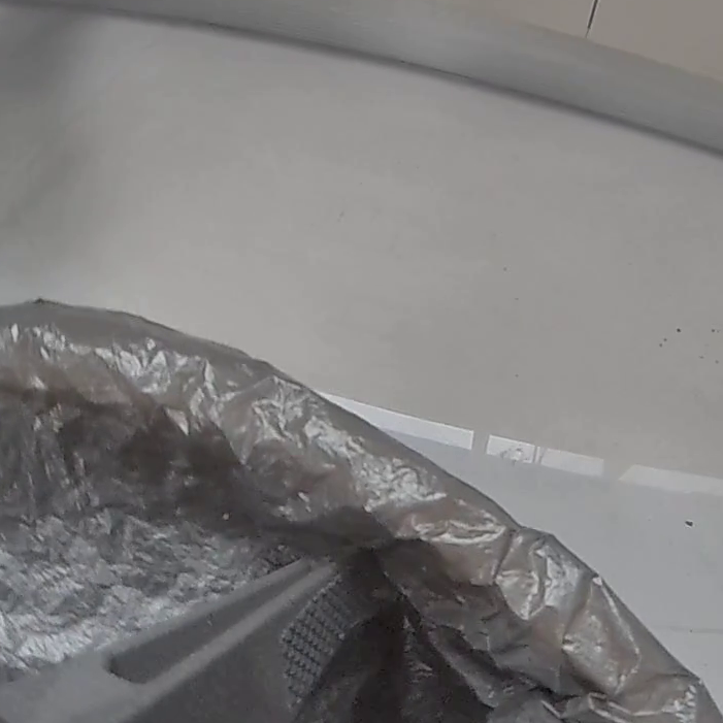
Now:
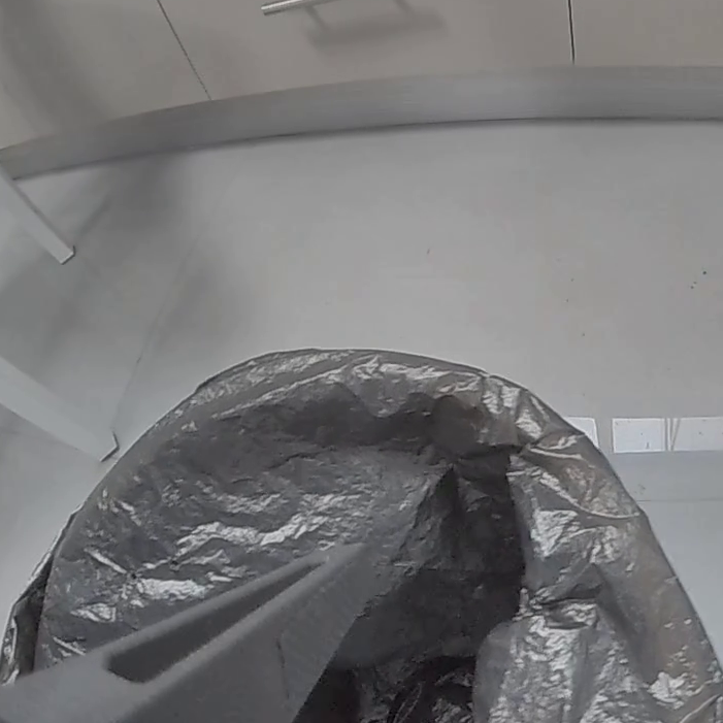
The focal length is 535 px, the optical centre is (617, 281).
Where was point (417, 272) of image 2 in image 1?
[320, 236]
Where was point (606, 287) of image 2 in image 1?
[556, 317]
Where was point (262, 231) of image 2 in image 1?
[147, 130]
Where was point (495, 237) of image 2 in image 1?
[430, 218]
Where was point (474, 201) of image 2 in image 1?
[415, 166]
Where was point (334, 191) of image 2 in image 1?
[248, 105]
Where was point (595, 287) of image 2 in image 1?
[542, 314]
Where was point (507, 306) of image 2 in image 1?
[426, 312]
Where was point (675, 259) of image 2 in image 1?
[644, 303]
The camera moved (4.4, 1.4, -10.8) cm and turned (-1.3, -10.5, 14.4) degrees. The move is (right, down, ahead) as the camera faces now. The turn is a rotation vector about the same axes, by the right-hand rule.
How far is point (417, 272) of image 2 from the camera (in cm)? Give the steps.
Match in image 1: (320, 236)
Lens distortion: too large to triangulate
Depth ≈ 52.0 cm
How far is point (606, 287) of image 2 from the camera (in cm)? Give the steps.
Match in image 1: (556, 317)
Lens distortion: small
Corrected for the turn = (556, 317) rotated by (1.3, 10.5, -14.4) degrees = (663, 307)
Parallax in x = 663 - 606 = 57 px
Pixels from centre = 663 - 617 = 46 px
Depth = (focal length * move right - pixels from centre * move ahead) / parallax = (535 * 4.4 - 46 * (-10.8)) / 57 = (2354 - (-496.8)) / 57 = 2850.8 / 57 = 50.0 cm
